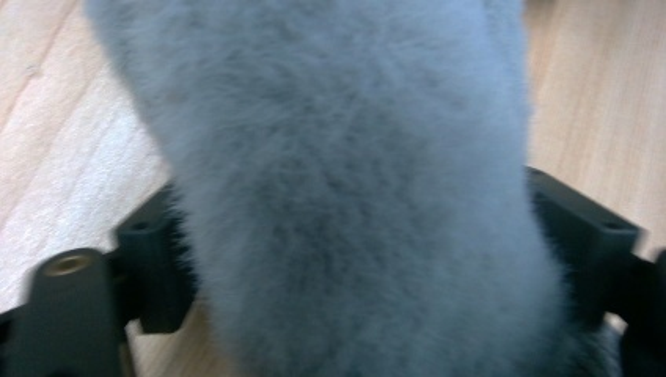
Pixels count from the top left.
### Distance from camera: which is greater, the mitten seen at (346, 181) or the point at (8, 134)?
The point at (8, 134)

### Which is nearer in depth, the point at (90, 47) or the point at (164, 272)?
The point at (164, 272)

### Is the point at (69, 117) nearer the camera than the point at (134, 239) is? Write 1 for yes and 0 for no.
0

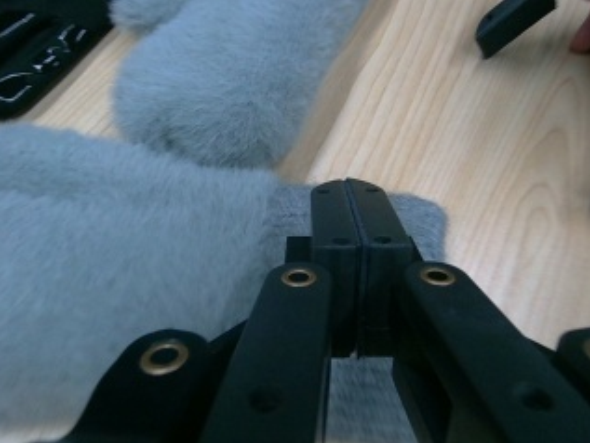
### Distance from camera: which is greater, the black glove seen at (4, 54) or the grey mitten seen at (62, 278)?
The black glove

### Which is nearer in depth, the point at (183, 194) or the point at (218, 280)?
The point at (218, 280)

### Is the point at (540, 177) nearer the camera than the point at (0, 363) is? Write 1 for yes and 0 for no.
0

